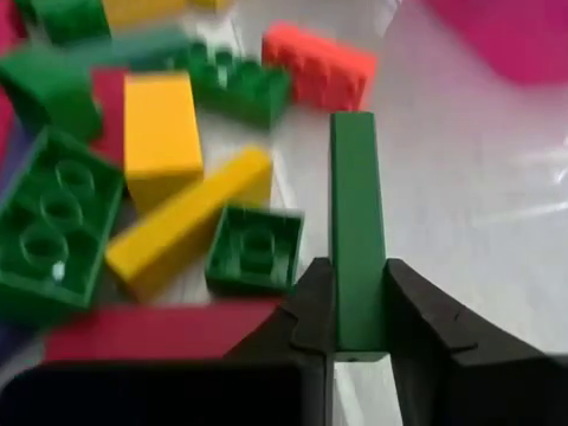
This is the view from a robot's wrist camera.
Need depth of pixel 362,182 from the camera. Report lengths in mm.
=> Around 112 millimeters.
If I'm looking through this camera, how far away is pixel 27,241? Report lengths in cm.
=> It's about 12.1 centimeters away.
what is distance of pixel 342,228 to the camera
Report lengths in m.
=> Somewhere near 0.104 meters.
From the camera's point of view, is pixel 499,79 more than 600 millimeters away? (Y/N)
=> N
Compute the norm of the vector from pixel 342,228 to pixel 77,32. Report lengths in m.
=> That's roughly 0.201 meters.
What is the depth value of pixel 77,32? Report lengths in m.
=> Roughly 0.219 meters.
